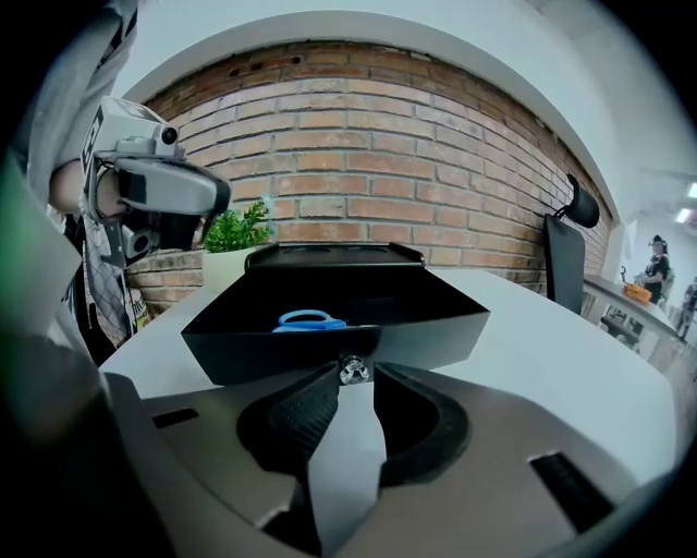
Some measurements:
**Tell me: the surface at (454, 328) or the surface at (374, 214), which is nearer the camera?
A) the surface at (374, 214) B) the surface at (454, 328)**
B

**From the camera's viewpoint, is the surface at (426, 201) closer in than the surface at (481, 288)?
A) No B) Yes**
A

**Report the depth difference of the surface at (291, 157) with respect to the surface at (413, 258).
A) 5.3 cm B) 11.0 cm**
B

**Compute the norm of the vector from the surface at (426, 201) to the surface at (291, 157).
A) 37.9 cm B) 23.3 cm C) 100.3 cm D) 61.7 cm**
A

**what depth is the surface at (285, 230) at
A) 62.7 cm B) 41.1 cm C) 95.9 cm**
B

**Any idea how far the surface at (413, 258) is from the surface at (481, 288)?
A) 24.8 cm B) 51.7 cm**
A

